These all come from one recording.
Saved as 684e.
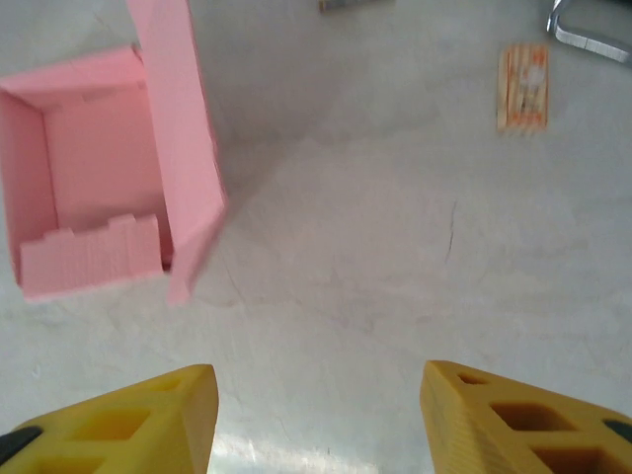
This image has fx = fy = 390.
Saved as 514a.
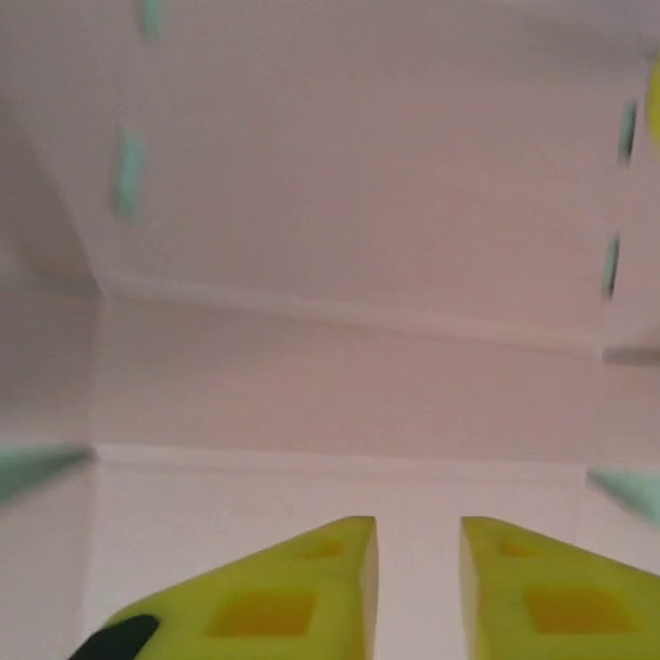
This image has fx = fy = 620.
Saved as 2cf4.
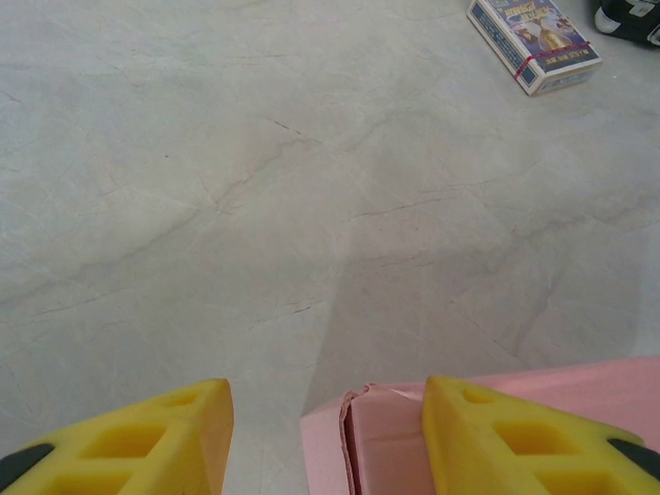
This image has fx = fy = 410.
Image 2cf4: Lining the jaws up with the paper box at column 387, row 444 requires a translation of 0.013 m right and 0.006 m down.
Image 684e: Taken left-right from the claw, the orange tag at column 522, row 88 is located 0.144 m right.
